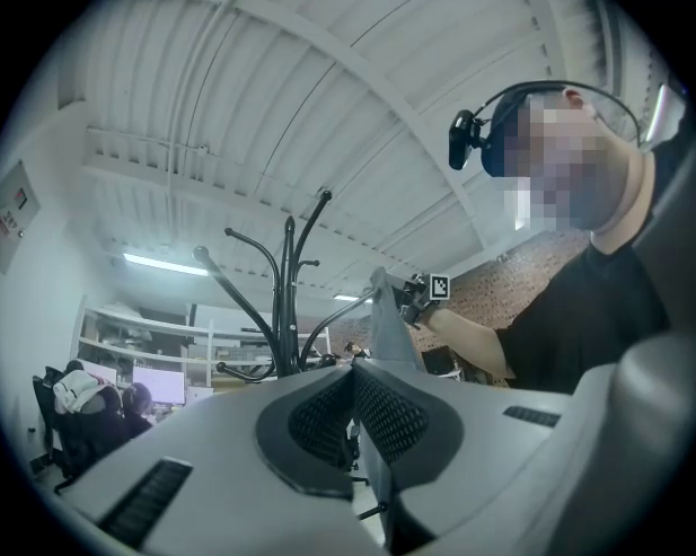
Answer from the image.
[request] Would you say the point at (459,215) lies more than 4 metres from where the camera is?
Options: Yes | No
[reply] No
[request] What's the range from the camera to the rack located at (287,297)?
Options: 0.1 metres | 0.2 metres | 0.7 metres | 0.3 metres
[reply] 0.3 metres
[request] How far is the point at (332,300) away from the rack located at (287,297)?
Options: 3.9 metres | 2.2 metres
[reply] 3.9 metres
[request] What's the depth to the point at (205,310)?
Options: 6.0 metres | 1.4 metres | 3.7 metres | 2.3 metres
[reply] 3.7 metres
[request] How much larger is the depth of the point at (342,250) than that of the point at (209,220)?
Options: 0.8 metres | 3.7 metres | 1.7 metres | 0.4 metres
[reply] 0.8 metres
